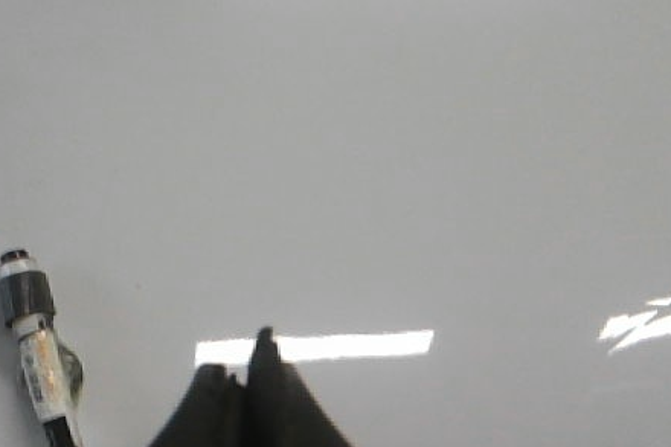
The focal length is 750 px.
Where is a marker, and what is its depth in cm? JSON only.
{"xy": [44, 374], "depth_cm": 34.6}
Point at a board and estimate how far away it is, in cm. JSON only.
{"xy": [446, 141], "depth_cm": 42.0}
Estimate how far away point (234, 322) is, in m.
0.386
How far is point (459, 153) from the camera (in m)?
0.419
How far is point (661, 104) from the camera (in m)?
0.438
